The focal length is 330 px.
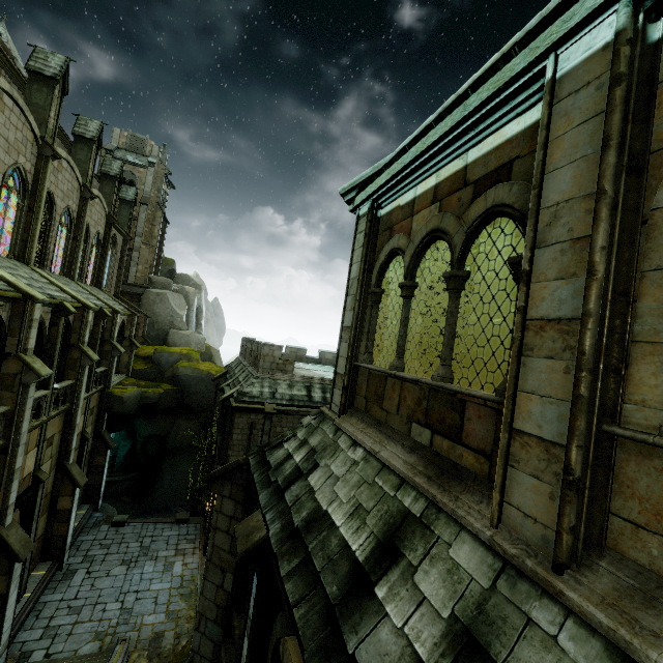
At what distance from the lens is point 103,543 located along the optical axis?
2025 centimetres

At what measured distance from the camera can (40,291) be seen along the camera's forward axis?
14.4 metres

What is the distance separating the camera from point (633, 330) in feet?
6.82

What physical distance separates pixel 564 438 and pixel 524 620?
115 cm

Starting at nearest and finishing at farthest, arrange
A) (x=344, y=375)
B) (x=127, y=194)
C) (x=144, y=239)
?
(x=344, y=375), (x=127, y=194), (x=144, y=239)

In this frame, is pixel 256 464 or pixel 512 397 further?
pixel 256 464

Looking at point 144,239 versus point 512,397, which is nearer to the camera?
point 512,397

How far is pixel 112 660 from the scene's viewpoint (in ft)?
41.3

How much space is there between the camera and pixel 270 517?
4.65 m

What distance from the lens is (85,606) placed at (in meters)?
15.8

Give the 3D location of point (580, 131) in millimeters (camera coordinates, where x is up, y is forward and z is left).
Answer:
(1477, 2443, -1836)

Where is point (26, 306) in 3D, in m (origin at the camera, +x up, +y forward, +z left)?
(0.94, 12.22, 11.25)

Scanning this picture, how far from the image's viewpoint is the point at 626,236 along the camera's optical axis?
7.15 ft

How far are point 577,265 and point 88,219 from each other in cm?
3107

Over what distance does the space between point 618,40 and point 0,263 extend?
19606 mm

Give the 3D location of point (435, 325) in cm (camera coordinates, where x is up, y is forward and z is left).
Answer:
(12, 690, -217)

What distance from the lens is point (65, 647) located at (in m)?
13.8

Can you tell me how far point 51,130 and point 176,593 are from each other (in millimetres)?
25390

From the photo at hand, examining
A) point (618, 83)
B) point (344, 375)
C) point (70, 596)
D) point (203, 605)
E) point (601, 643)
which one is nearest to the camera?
point (601, 643)

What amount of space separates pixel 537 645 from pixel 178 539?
83.9 ft

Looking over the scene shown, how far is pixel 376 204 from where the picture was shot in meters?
5.79

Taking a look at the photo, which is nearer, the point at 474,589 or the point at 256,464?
the point at 474,589

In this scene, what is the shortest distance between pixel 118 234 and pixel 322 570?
37.7 meters
